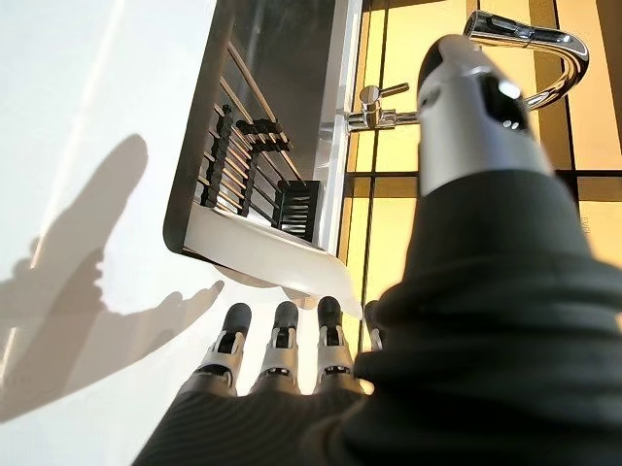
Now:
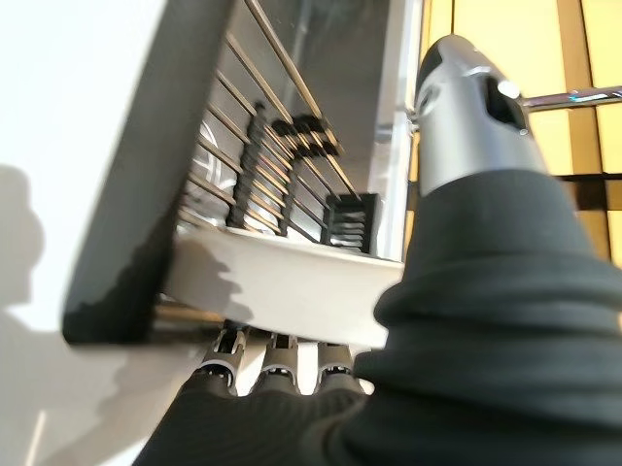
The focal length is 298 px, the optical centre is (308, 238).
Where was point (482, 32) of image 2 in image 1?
[407, 50]
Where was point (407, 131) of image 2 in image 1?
[345, 130]
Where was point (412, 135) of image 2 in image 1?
[348, 134]
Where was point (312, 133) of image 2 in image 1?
[269, 133]
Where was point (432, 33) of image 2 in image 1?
[369, 46]
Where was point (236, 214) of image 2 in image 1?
[211, 193]
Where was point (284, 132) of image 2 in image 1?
[246, 131]
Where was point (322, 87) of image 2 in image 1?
[275, 88]
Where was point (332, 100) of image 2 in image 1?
[284, 100]
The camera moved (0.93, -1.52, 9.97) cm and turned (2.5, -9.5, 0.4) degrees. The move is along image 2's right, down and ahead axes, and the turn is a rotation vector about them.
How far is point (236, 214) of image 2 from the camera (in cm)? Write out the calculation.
Match in image 1: (211, 193)
Lens distortion: small
Without the rotation = (211, 193) rotated by (-2.5, 9.5, -0.4) degrees = (263, 208)
Parallax in x = 263 - 236 = 27 px
Pixels from centre = 263 - 308 = -45 px
Depth = (focal length × move right - pixels from centre × move ahead) / parallax = (298 × 0.93 - (-45) × 9.97) / 27 = (277.14 - (-448.65)) / 27 = 725.79 / 27 = 26.9 cm
